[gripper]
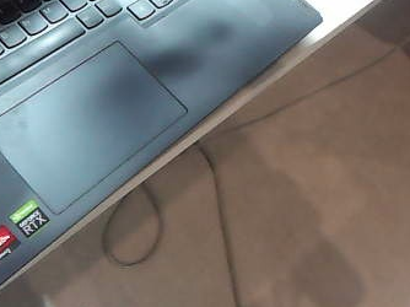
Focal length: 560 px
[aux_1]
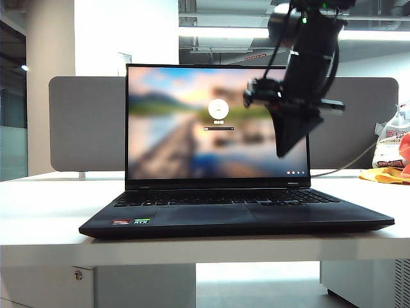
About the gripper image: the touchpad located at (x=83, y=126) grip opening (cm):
7.4
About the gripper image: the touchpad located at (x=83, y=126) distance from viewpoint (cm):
37.0
